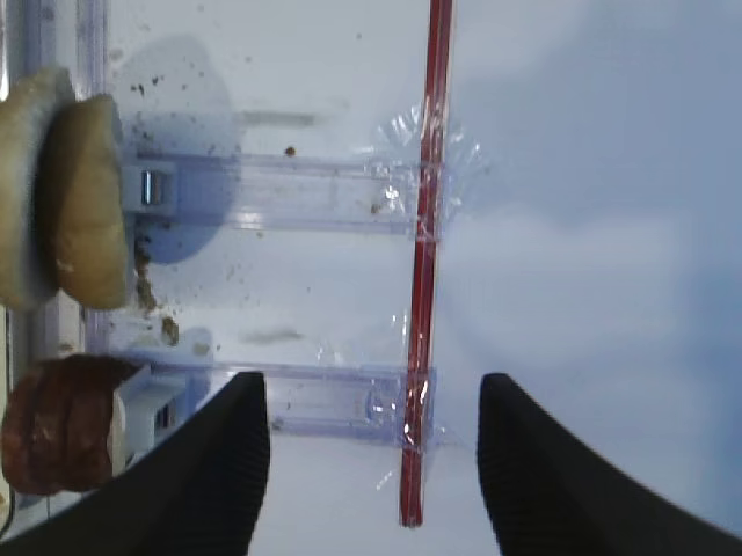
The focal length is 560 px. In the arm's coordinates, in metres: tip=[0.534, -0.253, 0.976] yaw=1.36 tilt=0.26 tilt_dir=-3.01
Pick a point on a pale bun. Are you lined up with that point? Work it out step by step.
Pale bun: pixel (81, 165)
Going straight down, the gripper lands at: (399, 281)
Gap right in the picture ≈ -0.107 m
Gap up in the picture ≈ 0.055 m
Picture right, in the arm's axes = (cos(yaw), sin(yaw)) = (cos(1.36), sin(1.36)) = (0.209, 0.978)
Picture up, in the arm's axes = (-sin(yaw), cos(yaw)) = (-0.978, 0.209)
Move = gap right × picture right + gap up × picture up = -0.107 × (0.209, 0.978) + 0.055 × (-0.978, 0.209) = (-0.076, -0.093) m
New position = tip + move = (0.534, -0.253) + (-0.076, -0.093) = (0.458, -0.346) m
Distance to move = √((-0.076)² + (-0.093)²) = 0.120 m
Lined up (within 0.02 m)? 0.120 ≥ 0.02, so no
